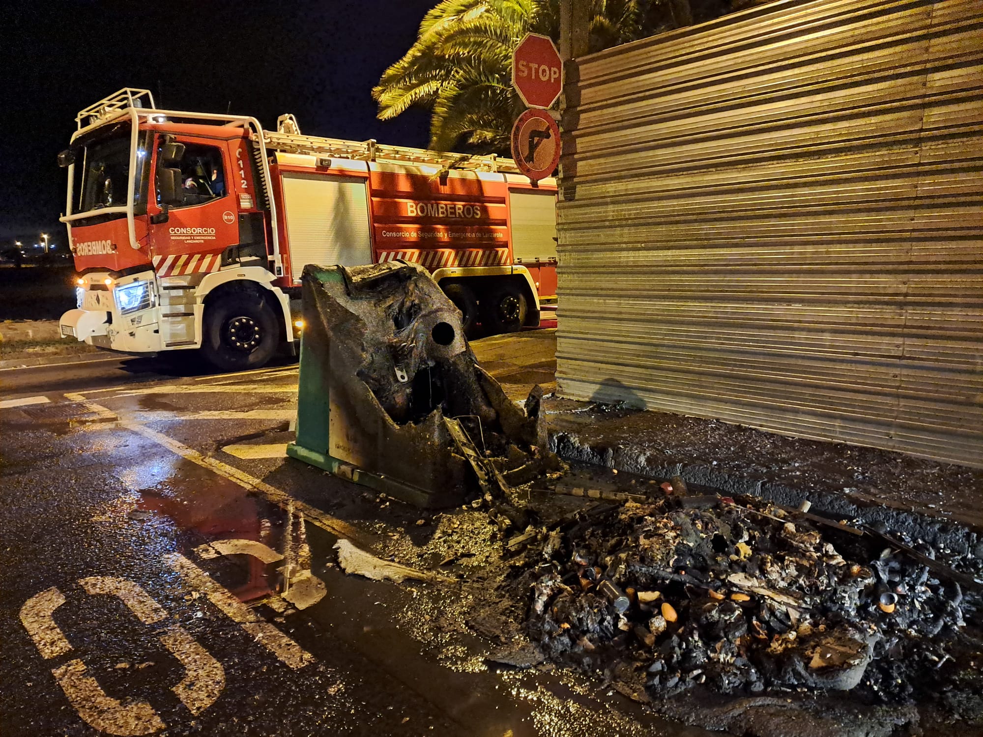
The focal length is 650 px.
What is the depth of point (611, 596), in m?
3.176
